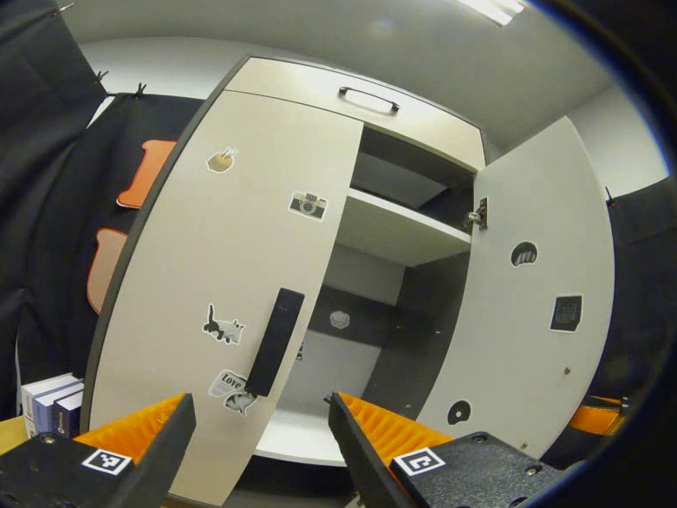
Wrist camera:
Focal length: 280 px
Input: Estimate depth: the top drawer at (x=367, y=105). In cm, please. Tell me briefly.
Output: The top drawer at (x=367, y=105) appears at a camera distance of 46.1 cm.
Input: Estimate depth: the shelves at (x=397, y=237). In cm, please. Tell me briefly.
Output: The shelves at (x=397, y=237) appears at a camera distance of 52.6 cm.
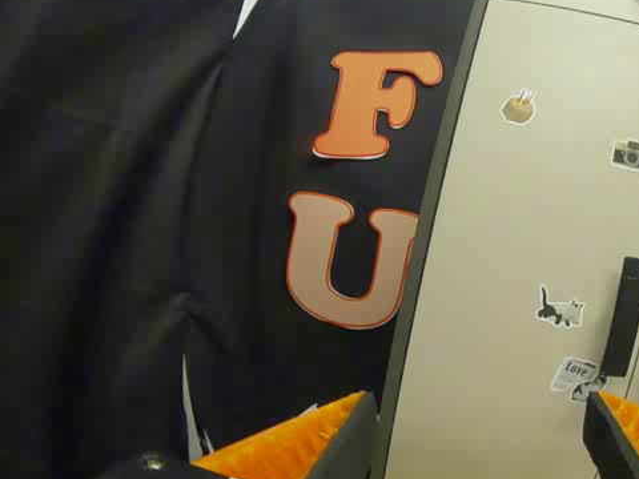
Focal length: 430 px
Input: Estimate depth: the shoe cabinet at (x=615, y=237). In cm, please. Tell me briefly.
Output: The shoe cabinet at (x=615, y=237) appears at a camera distance of 37.5 cm.
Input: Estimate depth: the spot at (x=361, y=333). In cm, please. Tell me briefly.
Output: The spot at (x=361, y=333) appears at a camera distance of 97.7 cm.
